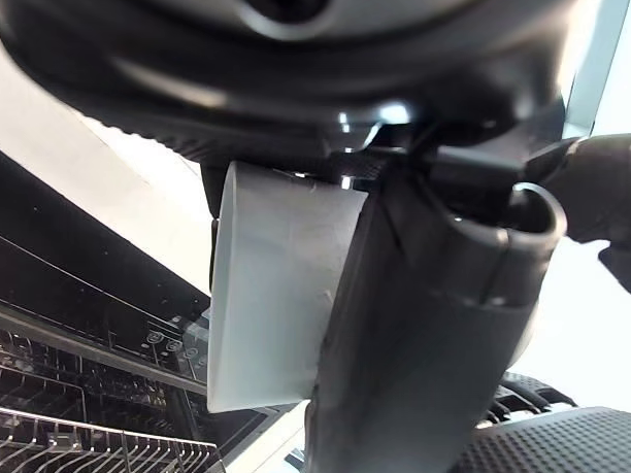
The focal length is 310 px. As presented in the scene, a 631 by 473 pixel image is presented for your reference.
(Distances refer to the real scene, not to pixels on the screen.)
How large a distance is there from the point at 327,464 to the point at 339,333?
0.034 metres

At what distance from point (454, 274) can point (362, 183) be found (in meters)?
0.039

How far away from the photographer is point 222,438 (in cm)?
50.6

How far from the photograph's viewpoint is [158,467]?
1.485 feet

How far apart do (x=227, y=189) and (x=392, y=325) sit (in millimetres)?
52

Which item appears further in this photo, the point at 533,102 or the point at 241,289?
the point at 241,289

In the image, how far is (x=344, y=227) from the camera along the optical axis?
8.2 centimetres

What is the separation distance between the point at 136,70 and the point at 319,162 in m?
0.037

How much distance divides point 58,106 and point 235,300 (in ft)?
0.500

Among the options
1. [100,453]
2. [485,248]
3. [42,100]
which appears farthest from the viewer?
[100,453]

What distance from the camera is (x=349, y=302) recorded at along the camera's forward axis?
0.065 m

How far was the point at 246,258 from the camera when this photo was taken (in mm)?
76

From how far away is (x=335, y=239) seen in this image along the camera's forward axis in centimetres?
8.2

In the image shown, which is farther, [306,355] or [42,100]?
[42,100]

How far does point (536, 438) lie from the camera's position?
0.065 meters

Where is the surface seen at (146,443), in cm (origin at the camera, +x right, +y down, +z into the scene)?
(-23.8, 29.3, 43.8)

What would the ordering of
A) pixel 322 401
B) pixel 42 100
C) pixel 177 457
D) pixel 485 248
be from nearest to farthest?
pixel 485 248 → pixel 322 401 → pixel 42 100 → pixel 177 457

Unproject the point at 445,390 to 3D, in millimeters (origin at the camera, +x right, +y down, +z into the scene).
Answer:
(25, 30, 58)

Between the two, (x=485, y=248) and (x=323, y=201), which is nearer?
(x=485, y=248)

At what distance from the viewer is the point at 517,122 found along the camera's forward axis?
5.2 cm

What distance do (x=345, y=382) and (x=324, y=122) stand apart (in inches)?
2.06

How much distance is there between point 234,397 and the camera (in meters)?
0.083

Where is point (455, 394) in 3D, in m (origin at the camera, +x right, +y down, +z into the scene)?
(0.027, 0.031, 0.058)
